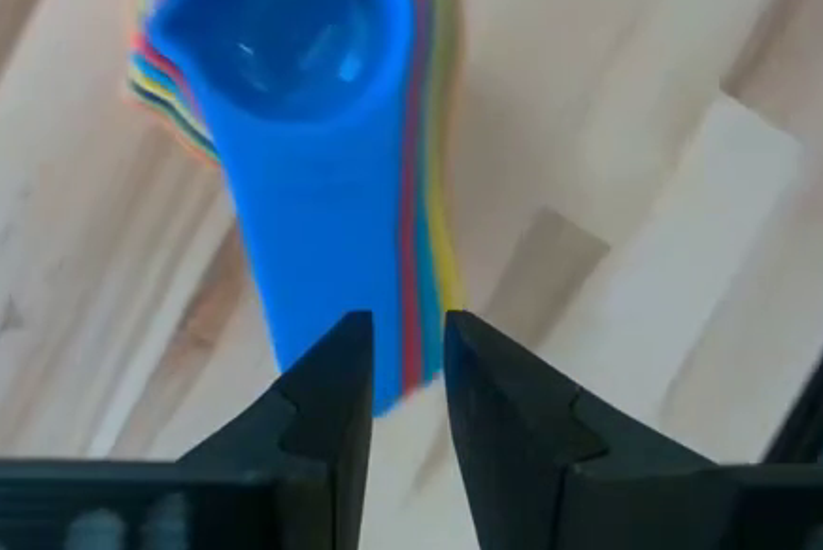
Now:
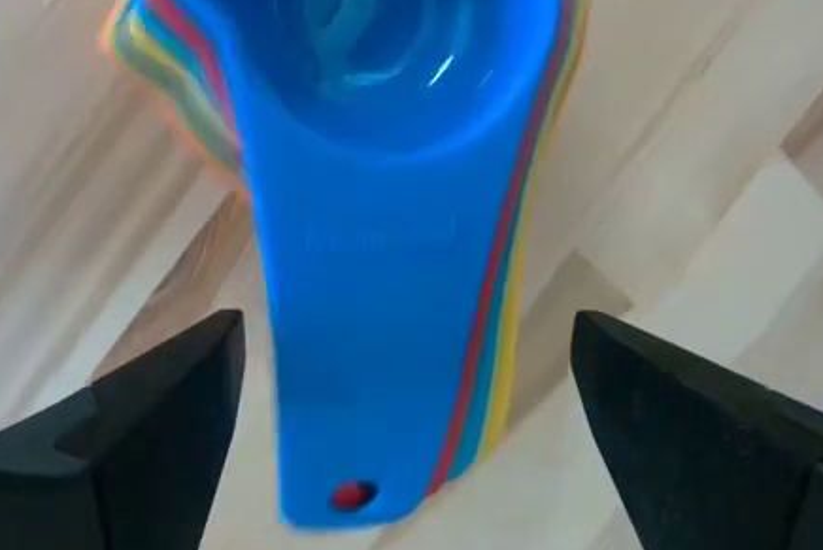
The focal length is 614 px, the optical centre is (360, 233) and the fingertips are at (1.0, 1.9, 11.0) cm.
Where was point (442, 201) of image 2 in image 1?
[355, 153]
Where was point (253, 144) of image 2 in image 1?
[221, 134]
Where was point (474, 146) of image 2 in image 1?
[368, 112]
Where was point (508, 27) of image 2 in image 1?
[380, 28]
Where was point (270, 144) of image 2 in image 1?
[234, 132]
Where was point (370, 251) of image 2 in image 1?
[311, 197]
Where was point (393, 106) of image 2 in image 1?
[315, 97]
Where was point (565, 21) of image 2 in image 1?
[424, 12]
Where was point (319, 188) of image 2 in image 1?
[266, 155]
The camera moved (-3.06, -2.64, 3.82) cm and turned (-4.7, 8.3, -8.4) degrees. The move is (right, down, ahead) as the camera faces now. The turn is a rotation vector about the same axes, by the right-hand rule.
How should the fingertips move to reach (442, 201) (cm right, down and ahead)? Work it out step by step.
Same point in image 1: (355, 153)
Lens distortion: small
Corrected for the turn = (355, 153) rotated by (4.7, -8.3, 8.4) degrees = (281, 94)
Disparity in x = 281 - 442 = -161 px
Pixels from centre = 281 - 360 = -79 px
Depth = (focal length * move right - pixels from centre * move ahead) / disparity = (614 * (-3.06) - (-79) * 3.82) / (-161) = (-1878.84 - (-301.78)) / (-161) = -1577.06 / (-161) = 9.8 cm
Right of the camera = (x - centre x) * depth / focal length = (442 - 360) * 9.8 / 614 = 1.3 cm
Down from the camera = (y - centre y) * depth / focal length = (201 - 233) * 9.8 / 614 = -0.5 cm
Offset = (right, down, depth) - fingertips = (1.3, -0.5, 9.8) - (1.0, 1.9, 11.0) = (0.3, -2.4, -1.2) cm
Between the fingers? no
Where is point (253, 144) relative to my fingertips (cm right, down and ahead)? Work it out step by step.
Same point in image 1: (221, 134)
Lens distortion: small
Corrected for the turn = (221, 134) rotated by (4.7, -8.3, 8.4) degrees = (141, 49)
Disparity in x = 141 - 253 = -112 px
Pixels from centre = 141 - 360 = -219 px
Depth = (focal length * move right - pixels from centre * move ahead) / disparity = (614 * (-3.06) - (-219) * 3.82) / (-112) = (-1878.84 - (-836.58)) / (-112) = -1042.26 / (-112) = 9.3 cm
Right of the camera = (x - centre x) * depth / focal length = (253 - 360) * 9.3 / 614 = -1.6 cm
Down from the camera = (y - centre y) * depth / focal length = (144 - 233) * 9.3 / 614 = -1.3 cm
Offset = (right, down, depth) - fingertips = (-1.6, -1.3, 9.3) - (1.0, 1.9, 11.0) = (-2.6, -3.2, -1.7) cm
Between the fingers? no
